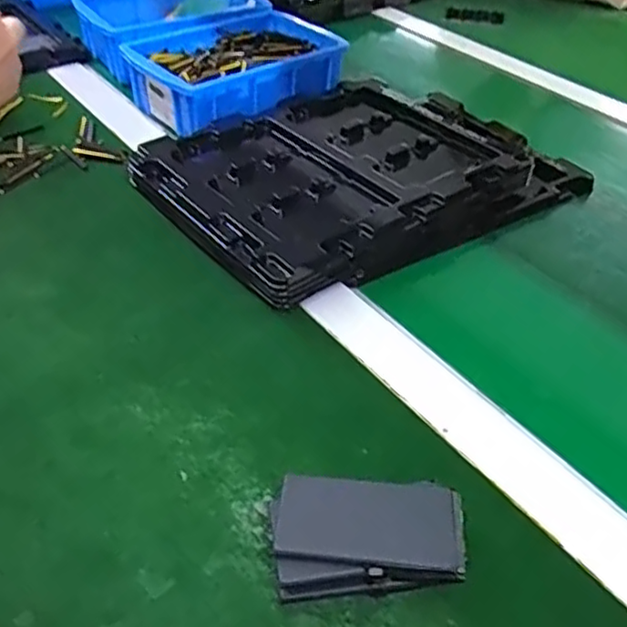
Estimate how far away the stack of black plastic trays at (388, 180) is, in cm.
56.7
